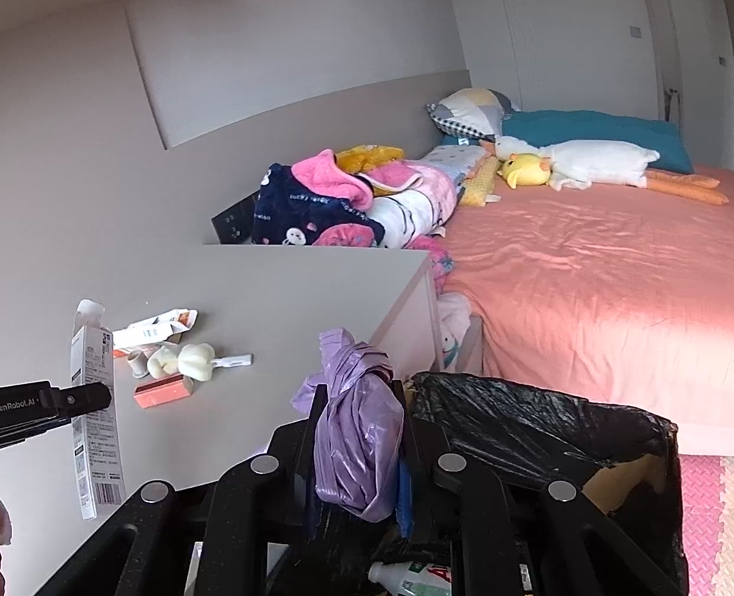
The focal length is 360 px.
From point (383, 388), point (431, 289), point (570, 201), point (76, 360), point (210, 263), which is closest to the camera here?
point (383, 388)

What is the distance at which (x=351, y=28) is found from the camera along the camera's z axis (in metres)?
1.065

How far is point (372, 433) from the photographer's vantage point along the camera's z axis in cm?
9.4

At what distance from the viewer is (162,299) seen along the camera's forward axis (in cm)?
53.5

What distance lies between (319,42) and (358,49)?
256 mm

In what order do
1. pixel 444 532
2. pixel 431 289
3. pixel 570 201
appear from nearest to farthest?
pixel 444 532 < pixel 431 289 < pixel 570 201

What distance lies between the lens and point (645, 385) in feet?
2.162

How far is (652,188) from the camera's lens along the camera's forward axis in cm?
110.4

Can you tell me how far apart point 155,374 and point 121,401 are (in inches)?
3.48

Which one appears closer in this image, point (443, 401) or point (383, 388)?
point (383, 388)

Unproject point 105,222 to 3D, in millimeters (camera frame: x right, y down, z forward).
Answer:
(-461, -136, 510)

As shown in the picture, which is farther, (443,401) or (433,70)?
(433,70)

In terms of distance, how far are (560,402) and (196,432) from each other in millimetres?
358

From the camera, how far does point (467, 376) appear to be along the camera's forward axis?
382mm

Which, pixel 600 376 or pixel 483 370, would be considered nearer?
pixel 600 376

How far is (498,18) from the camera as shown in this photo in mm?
2008

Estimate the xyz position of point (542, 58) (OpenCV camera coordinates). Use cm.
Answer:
(133.7, -181.9, 206.2)

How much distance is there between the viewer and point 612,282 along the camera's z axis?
0.753 m

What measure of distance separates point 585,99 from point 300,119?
2.419m

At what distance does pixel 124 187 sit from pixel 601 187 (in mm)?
1554

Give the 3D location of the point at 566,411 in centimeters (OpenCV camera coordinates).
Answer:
(20.9, 11.7, 32.4)

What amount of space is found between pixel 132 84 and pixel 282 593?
800mm

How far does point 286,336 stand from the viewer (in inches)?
14.90
